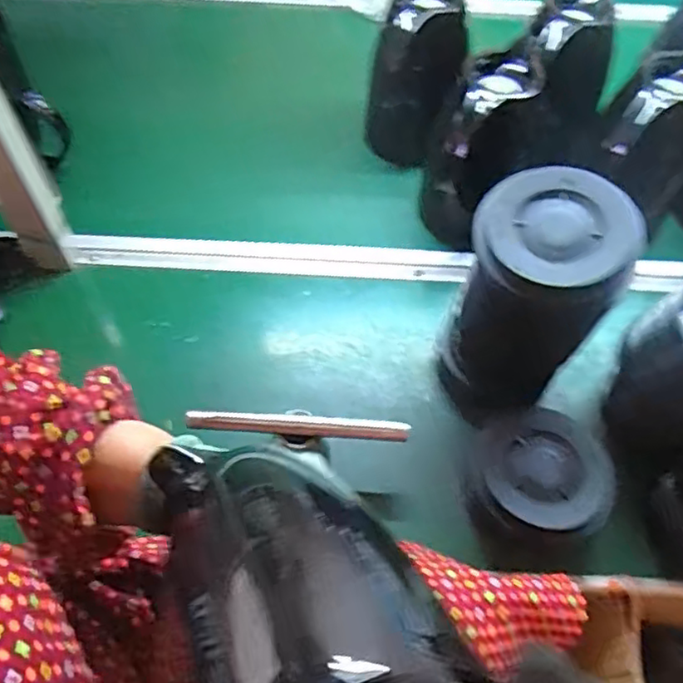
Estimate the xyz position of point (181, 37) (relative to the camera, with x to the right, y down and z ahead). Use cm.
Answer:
(-25.9, -49.2, 103.5)

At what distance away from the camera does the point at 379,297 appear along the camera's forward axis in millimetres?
739

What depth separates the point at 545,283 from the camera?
1.560 ft

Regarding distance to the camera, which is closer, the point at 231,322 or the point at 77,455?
the point at 77,455

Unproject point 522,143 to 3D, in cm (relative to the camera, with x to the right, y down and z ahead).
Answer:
(21.5, -23.6, 76.2)

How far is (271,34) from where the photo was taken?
3.477 ft

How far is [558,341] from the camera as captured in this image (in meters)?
0.600

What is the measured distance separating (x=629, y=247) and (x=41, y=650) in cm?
44.9

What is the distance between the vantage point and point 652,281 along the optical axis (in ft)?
2.423

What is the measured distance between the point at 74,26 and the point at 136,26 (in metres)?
0.092

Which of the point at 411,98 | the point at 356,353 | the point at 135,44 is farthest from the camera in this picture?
the point at 135,44

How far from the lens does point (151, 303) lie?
714mm

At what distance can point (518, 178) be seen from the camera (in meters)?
0.521

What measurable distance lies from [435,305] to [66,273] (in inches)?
16.66

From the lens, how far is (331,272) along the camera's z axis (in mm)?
758

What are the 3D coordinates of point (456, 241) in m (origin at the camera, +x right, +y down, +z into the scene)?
(0.146, -0.127, 0.809)

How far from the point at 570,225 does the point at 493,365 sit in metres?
0.189

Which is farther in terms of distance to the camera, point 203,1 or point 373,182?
point 203,1

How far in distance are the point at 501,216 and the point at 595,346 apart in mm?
261

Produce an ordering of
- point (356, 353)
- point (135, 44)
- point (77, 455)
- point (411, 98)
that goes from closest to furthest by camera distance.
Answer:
point (77, 455)
point (356, 353)
point (411, 98)
point (135, 44)

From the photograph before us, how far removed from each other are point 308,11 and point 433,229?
0.494 m

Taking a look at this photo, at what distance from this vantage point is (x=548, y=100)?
734 mm

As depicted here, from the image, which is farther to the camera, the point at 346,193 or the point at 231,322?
the point at 346,193
